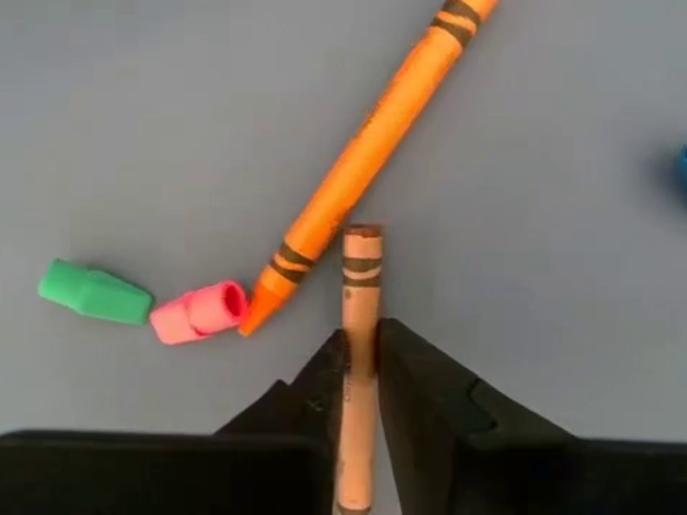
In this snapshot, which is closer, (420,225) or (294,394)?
(294,394)

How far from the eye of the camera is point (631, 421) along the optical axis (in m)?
0.116

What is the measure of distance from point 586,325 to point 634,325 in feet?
0.036

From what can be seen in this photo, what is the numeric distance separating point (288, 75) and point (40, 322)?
88 millimetres

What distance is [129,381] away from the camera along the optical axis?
0.378 feet

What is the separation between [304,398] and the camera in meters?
0.067

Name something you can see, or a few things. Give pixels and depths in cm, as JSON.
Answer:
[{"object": "long orange crayon", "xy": [369, 158], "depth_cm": 10.0}, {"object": "thin brown wax crayon", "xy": [358, 309], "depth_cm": 10.1}, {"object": "grey-blue worktop", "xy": [55, 129], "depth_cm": 10.6}]

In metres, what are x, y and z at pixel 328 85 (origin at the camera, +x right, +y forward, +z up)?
(-0.004, 0.105, 0.039)

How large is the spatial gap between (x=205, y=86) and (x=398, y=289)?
0.065m

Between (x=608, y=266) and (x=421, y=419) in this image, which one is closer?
(x=421, y=419)

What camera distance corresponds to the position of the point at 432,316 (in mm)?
112

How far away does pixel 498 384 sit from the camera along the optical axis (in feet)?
0.376

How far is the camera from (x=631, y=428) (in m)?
0.116

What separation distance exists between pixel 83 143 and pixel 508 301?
0.355 feet

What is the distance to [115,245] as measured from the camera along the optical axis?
0.362 feet

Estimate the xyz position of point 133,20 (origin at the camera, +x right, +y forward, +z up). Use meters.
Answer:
(-0.048, 0.103, 0.055)

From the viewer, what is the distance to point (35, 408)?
0.117 m
